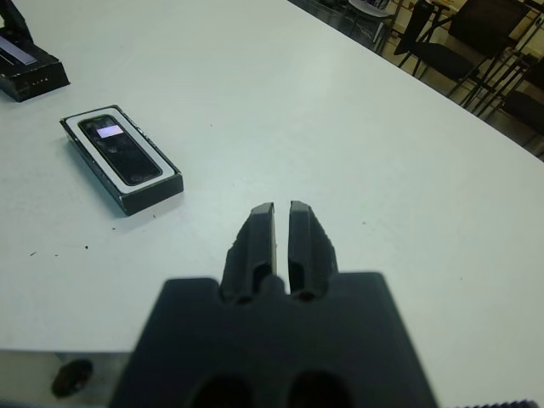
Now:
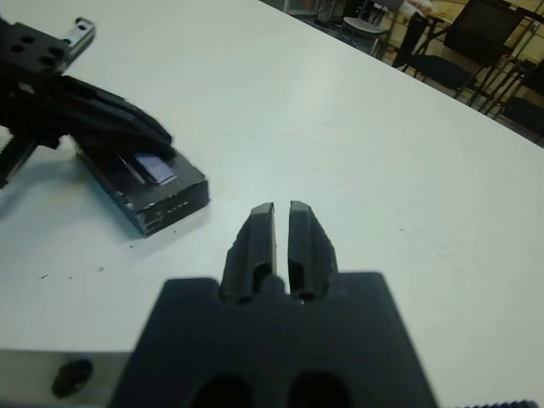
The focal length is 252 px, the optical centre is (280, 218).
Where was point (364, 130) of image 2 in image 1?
[347, 123]
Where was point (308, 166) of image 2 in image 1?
[288, 157]
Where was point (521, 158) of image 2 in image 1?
[500, 156]
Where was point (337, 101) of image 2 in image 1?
[324, 92]
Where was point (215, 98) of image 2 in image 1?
[202, 85]
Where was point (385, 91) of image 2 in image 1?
[374, 83]
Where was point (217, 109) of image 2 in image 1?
[203, 96]
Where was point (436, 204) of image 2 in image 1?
[406, 198]
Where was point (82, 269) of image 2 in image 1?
[68, 245]
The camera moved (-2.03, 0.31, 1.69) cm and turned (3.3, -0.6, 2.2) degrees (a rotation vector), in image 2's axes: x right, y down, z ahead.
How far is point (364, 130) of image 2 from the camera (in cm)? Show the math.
Same point in image 1: (347, 123)
Lens distortion: small
Without the rotation = (347, 123) rotated by (-3.3, 0.6, -2.2) degrees = (345, 137)
Shift in x = 345 - 364 = -19 px
Pixels from centre = 345 - 280 = 65 px
Depth = (focal length * move right - pixels from centre * move ahead) / shift = (252 * (-2.03) - 65 * 1.69) / (-19) = (-511.56 - 109.85) / (-19) = -621.41 / (-19) = 32.7 cm
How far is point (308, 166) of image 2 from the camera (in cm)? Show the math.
Same point in image 1: (288, 157)
Lens distortion: small
Without the rotation = (288, 157) rotated by (-3.3, 0.6, -2.2) degrees = (288, 172)
Shift in x = 288 - 308 = -20 px
Pixels from centre = 288 - 280 = 8 px
Depth = (focal length * move right - pixels from centre * move ahead) / shift = (252 * (-2.03) - 8 * 1.69) / (-20) = (-511.56 - 13.52) / (-20) = -525.08 / (-20) = 26.3 cm
